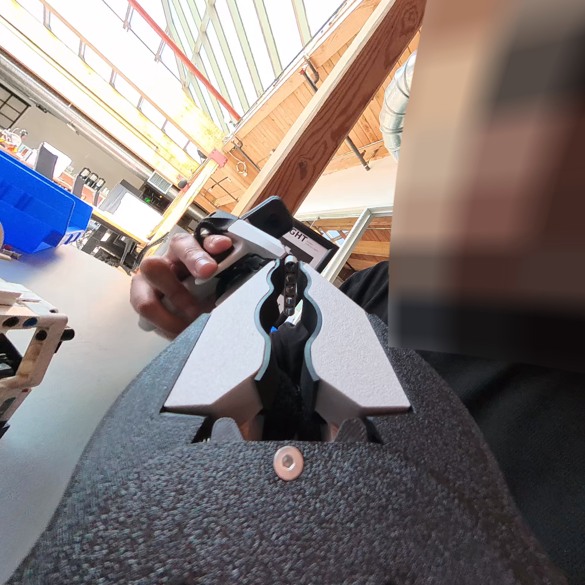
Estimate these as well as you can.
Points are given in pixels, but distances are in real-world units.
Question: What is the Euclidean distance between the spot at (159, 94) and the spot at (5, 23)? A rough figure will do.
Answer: I'd say 294 centimeters.

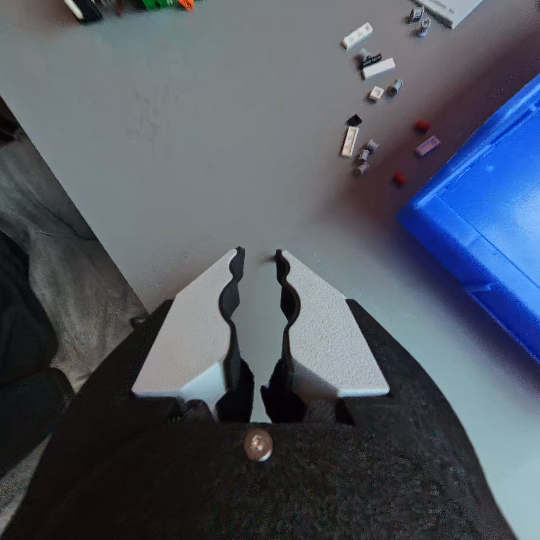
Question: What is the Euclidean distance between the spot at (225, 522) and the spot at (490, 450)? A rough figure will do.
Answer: I'd say 23 centimeters.

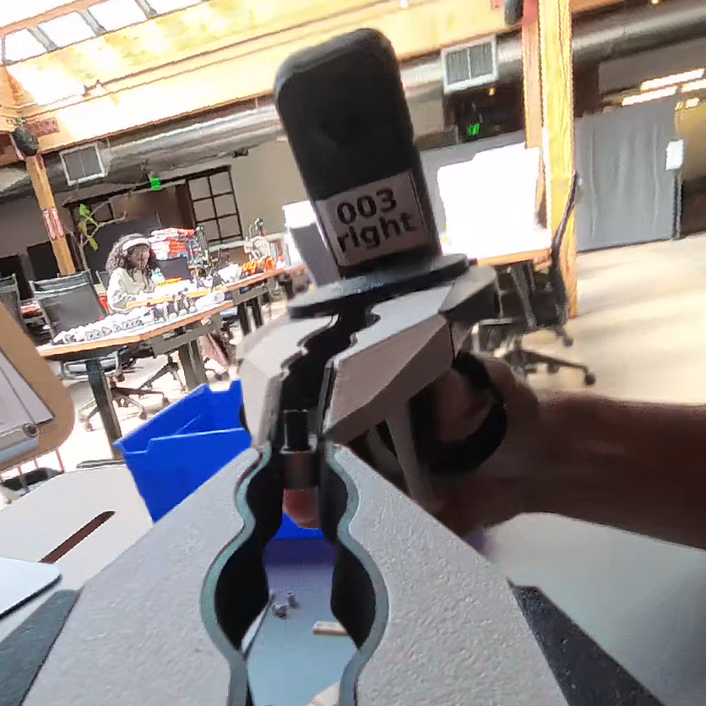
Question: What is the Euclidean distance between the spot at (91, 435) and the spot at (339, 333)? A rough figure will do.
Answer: I'd say 447 centimeters.

